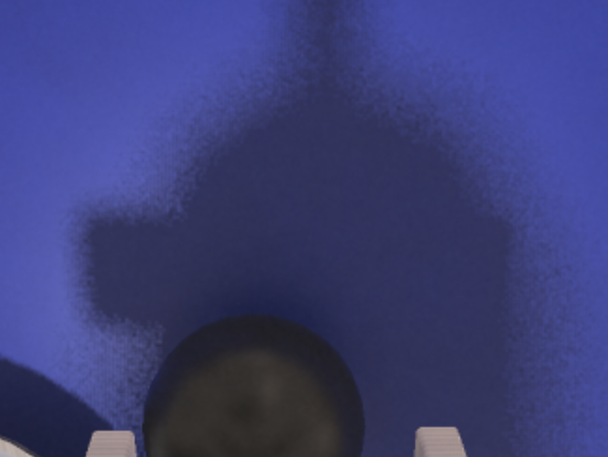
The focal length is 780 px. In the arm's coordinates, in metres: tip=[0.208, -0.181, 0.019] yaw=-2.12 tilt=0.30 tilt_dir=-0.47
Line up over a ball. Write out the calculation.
Ball: at (253, 426)
Going straight down, the gripper lands at: (277, 406)
Offset right in the image ~ -0.007 m
Offset up in the image ~ -0.004 m
Image right, in the arm's axes = (cos(yaw), sin(yaw)) = (cos(-2.12), sin(-2.12)) = (-0.522, -0.853)
Image up, in the arm's axes = (-sin(yaw), cos(yaw)) = (0.853, -0.522)
Move = offset right * image right + offset up * image up = -0.007 * (-0.522, -0.853) + (-0.004) * (0.853, -0.522) = (0.000, 0.008) m
New position = tip + move = (0.208, -0.181) + (0.000, 0.008) = (0.208, -0.173) m
Distance to move = sqrt(0.000**2 + 0.008**2) = 0.008 m
Already lined up (within 0.02 m)? 0.008 < 0.02, so yes
